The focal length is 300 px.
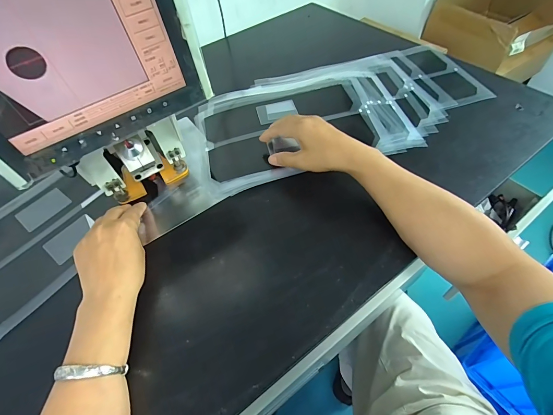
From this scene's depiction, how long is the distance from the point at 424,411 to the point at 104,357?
1.577 feet

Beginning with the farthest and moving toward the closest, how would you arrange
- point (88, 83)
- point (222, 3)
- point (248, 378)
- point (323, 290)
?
point (222, 3) > point (323, 290) > point (248, 378) > point (88, 83)

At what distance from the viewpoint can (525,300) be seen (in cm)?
28.5

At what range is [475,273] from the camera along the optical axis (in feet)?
1.008

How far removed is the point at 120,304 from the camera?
12.19 inches

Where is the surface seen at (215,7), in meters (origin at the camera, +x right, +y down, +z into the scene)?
(-0.216, -0.714, 1.055)

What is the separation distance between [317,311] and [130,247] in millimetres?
225

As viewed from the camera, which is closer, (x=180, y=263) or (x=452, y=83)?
(x=180, y=263)

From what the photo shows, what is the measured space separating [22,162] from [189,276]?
212 mm

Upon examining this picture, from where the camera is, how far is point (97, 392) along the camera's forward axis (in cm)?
25.6

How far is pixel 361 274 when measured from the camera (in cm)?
34.5

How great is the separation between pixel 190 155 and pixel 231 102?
140 millimetres

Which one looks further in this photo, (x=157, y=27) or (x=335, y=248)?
(x=335, y=248)

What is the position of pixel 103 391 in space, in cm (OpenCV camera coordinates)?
(-15.1, 16.0, 25.9)

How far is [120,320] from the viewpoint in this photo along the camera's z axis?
303 millimetres

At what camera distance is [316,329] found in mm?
314

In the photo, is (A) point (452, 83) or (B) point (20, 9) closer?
(B) point (20, 9)

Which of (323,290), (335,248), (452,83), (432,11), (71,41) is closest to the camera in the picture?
(71,41)

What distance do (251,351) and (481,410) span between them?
1.444ft

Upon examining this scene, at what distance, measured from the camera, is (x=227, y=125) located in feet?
1.704

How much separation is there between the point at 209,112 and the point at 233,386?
44.6cm

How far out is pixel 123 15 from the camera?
9.84 inches

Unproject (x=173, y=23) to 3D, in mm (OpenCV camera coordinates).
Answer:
(-95, -170, 273)
